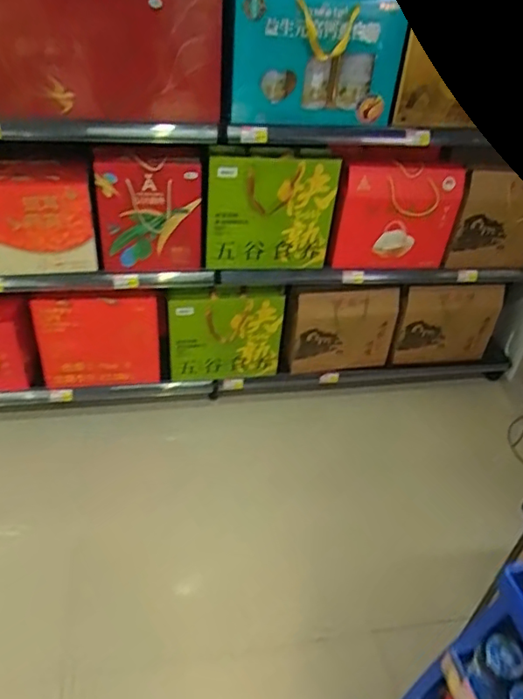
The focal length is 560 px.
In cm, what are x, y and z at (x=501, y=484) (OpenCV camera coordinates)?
(85.8, 48.3, 200.0)

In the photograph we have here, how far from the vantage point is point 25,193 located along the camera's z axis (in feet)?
5.24

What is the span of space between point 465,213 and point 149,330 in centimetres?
110.3

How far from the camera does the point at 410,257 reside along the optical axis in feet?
6.15

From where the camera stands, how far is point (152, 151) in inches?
62.59

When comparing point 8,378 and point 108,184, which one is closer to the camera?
point 108,184

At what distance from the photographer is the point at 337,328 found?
2028mm

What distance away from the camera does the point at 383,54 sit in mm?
1498

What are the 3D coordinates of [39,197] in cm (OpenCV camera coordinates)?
(-63.9, -43.7, 161.2)

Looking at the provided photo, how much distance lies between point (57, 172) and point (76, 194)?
7.7cm

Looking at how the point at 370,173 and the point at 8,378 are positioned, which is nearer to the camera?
the point at 370,173

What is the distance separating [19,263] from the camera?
5.519 ft

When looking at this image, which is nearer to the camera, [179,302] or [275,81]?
[275,81]

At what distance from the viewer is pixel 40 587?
2.25m

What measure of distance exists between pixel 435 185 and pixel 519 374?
2.884ft

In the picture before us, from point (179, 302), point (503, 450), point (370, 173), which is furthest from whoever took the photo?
point (503, 450)

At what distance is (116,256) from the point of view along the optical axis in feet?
5.68

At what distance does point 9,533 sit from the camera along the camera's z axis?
7.554ft

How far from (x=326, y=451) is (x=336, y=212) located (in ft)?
2.91

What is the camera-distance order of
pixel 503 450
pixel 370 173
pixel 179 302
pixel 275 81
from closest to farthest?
pixel 275 81
pixel 370 173
pixel 179 302
pixel 503 450

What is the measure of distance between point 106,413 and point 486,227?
1.48 meters

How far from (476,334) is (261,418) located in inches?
35.07

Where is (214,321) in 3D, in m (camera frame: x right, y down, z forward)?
(-0.161, -0.095, 1.926)
